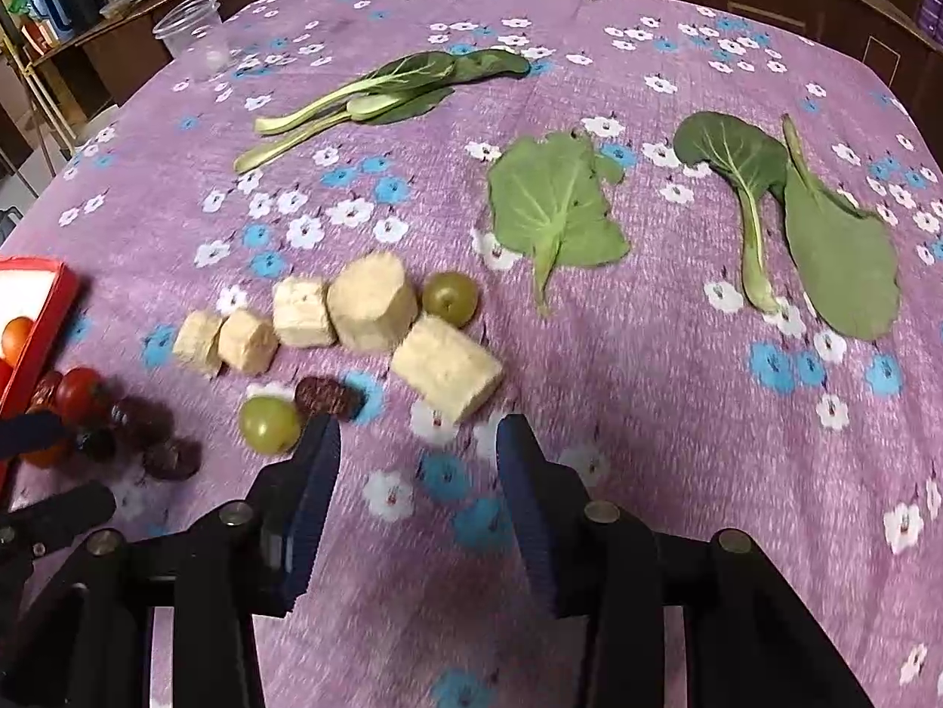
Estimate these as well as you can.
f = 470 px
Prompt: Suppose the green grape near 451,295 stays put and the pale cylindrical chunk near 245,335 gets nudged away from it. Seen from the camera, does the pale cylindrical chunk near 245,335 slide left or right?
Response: left

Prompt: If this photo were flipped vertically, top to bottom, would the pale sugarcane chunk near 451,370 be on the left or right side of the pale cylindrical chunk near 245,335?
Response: right

